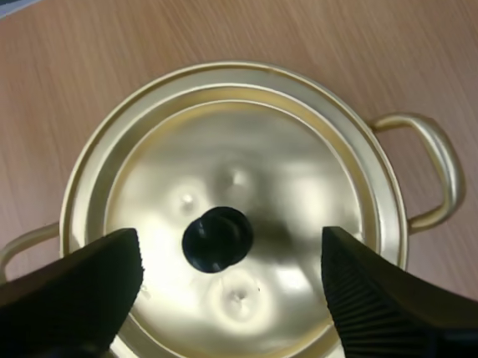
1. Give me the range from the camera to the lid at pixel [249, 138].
The camera is 174 millimetres from the lid at pixel [249, 138].
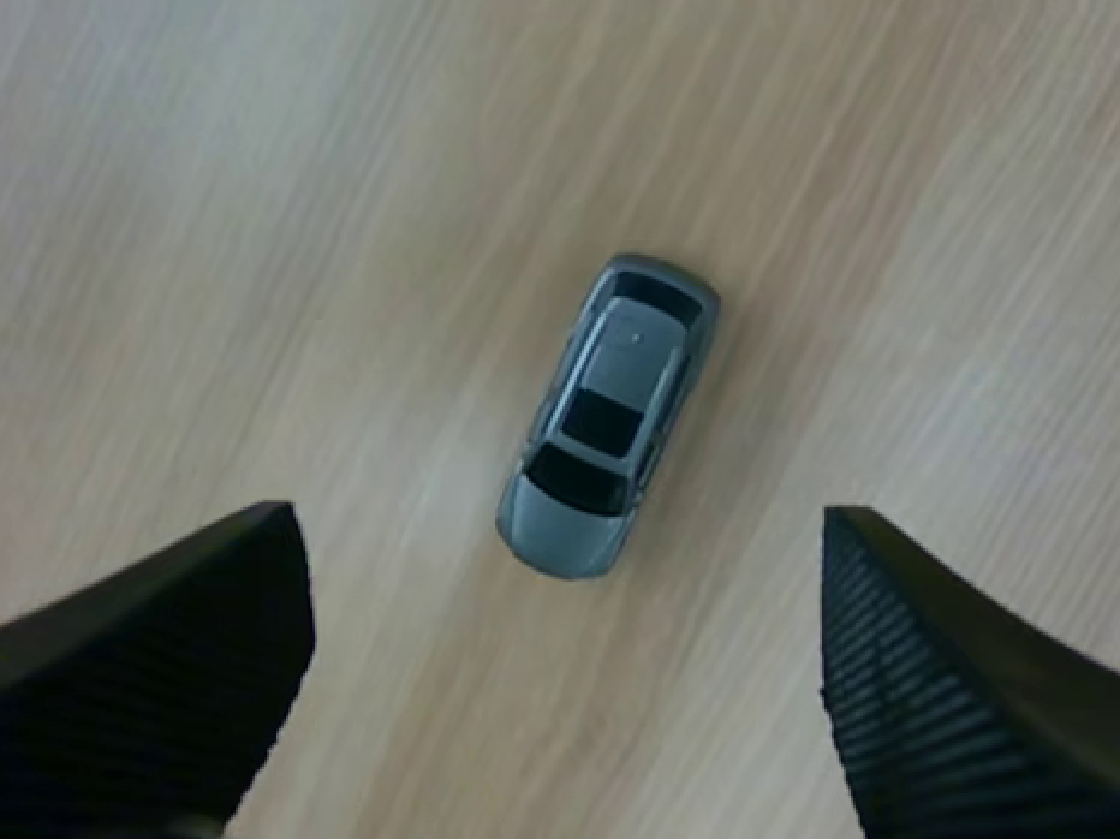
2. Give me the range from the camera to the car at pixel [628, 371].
The camera is 183 millimetres from the car at pixel [628, 371].
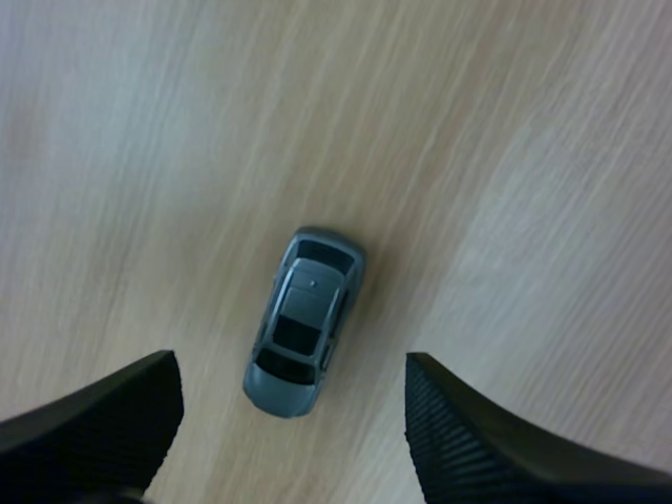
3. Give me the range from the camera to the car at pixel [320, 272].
The camera is 126 millimetres from the car at pixel [320, 272].
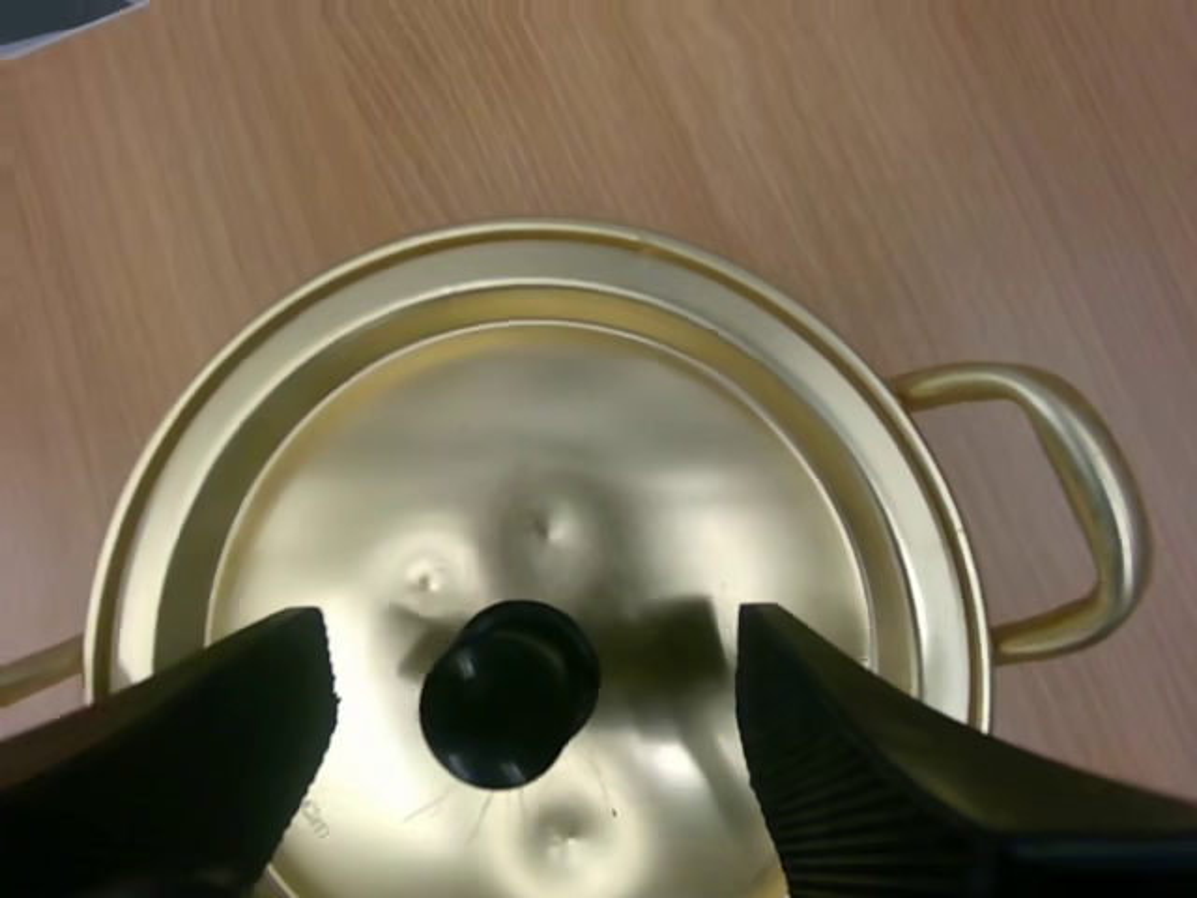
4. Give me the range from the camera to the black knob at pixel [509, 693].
The camera is 114 millimetres from the black knob at pixel [509, 693].
